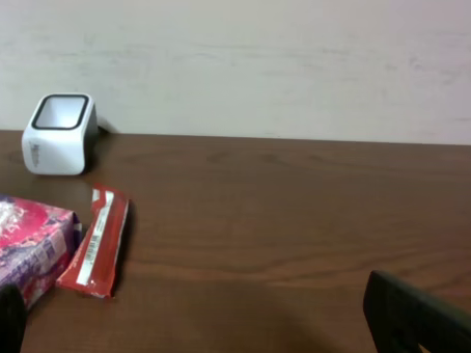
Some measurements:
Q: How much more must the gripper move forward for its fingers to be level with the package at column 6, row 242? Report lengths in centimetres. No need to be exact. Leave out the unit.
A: 16
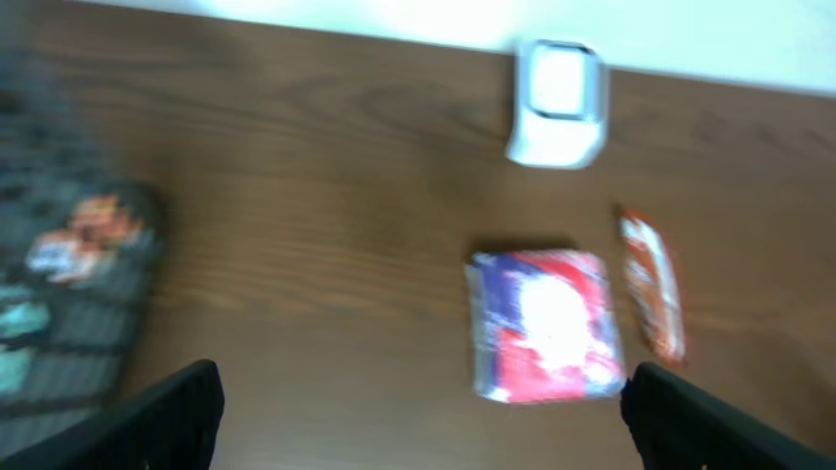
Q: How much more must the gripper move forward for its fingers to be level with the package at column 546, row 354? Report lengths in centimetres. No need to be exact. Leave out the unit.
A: 22
